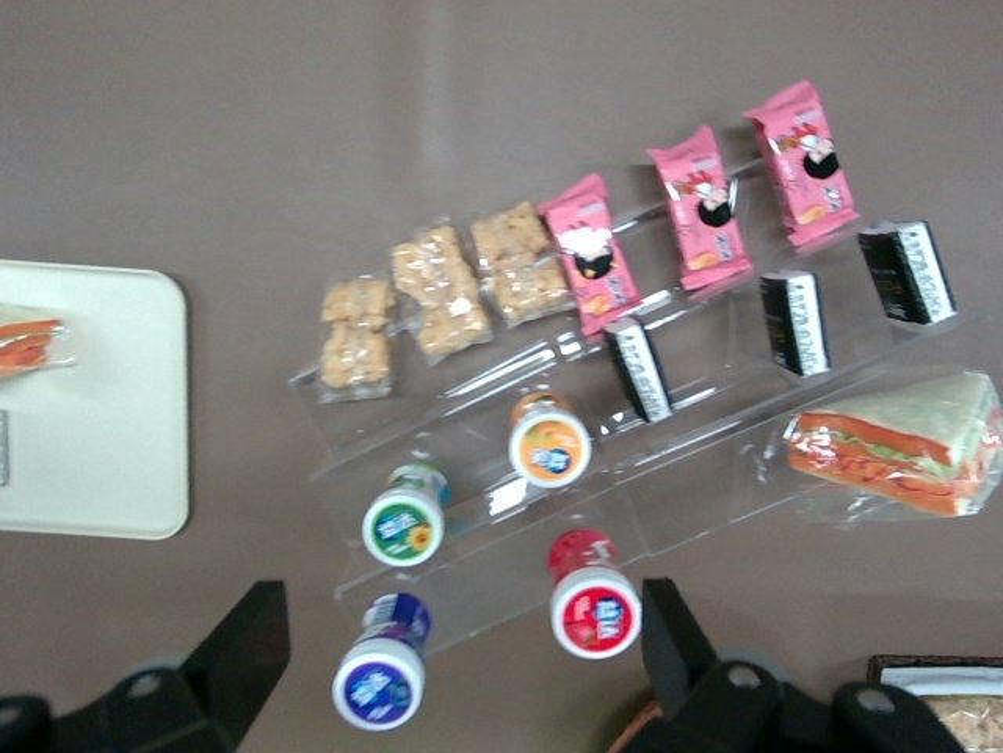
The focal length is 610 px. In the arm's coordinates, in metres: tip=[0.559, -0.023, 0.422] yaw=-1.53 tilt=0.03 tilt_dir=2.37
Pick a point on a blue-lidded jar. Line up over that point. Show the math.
Blue-lidded jar: at (378, 686)
Where the gripper would land: (509, 367)
Offset right in the image ~ -0.080 m
Offset up in the image ~ -0.171 m
Image right, in the arm's axes = (cos(yaw), sin(yaw)) = (cos(-1.53), sin(-1.53)) = (0.041, -0.999)
Image up, in the arm's axes = (-sin(yaw), cos(yaw)) = (0.999, 0.041)
Move = offset right * image right + offset up * image up = -0.080 * (0.041, -0.999) + (-0.171) * (0.999, 0.041) = (-0.174, 0.073) m
New position = tip + move = (0.559, -0.023) + (-0.174, 0.073) = (0.385, 0.050) m
Length of the move = sqrt((-0.174)**2 + 0.073**2) = 0.189 m
Lined up already (within 0.02 m)? 0.189 >= 0.02, so no
